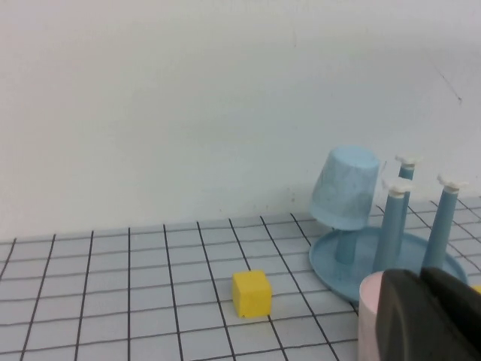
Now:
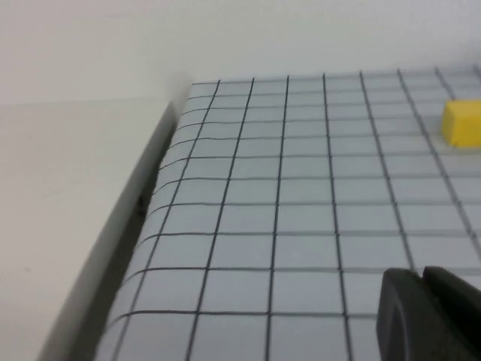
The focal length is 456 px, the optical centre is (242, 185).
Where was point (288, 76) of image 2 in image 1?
[93, 231]
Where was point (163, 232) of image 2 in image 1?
out of view
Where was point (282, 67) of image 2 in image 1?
[85, 224]
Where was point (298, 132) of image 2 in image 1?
[98, 309]
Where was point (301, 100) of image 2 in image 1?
[105, 263]
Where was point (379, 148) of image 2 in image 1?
[177, 324]
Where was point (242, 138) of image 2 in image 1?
[35, 322]
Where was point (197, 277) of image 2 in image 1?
out of view
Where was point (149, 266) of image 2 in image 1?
out of view
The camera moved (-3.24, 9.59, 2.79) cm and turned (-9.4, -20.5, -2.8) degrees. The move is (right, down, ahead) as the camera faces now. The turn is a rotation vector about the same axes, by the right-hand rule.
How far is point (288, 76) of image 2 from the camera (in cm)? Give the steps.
Match in image 1: (93, 231)
Lens distortion: small
Without the rotation = (93, 231) rotated by (9.4, 20.5, 2.8) degrees = (261, 152)
Disparity in y = 152 - 76 = 76 px
Pixels from centre = 152 - 185 = -33 px
Depth = (focal length * move down - pixels from centre * move ahead) / disparity = (456 * 9.59 - (-33) * 2.79) / 76 = (4373.04 - (-92.07)) / 76 = 4465.11 / 76 = 58.8 cm
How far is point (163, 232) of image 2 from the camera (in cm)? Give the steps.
Match in image 1: out of view, so can't triangulate
Depth by eye: about 36.3 cm
